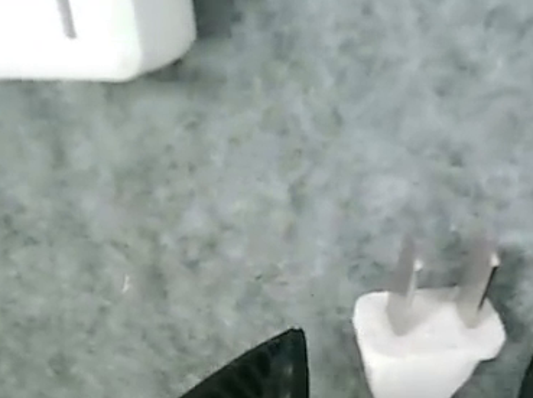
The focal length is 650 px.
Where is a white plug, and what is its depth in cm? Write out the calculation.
Position in the image: (423, 338)
Edges: (362, 356), (503, 343)
Size in pixels = sqrt((503 - 362)**2 + (356 - 343)**2) = 142 px
Actual size ~ 2.4 cm
Distance = focal length * actual size / size in pixels = 650 * 2.4 / 142 = 11.0 cm
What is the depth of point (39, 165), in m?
0.119
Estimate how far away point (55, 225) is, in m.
0.125
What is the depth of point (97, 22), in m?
0.084
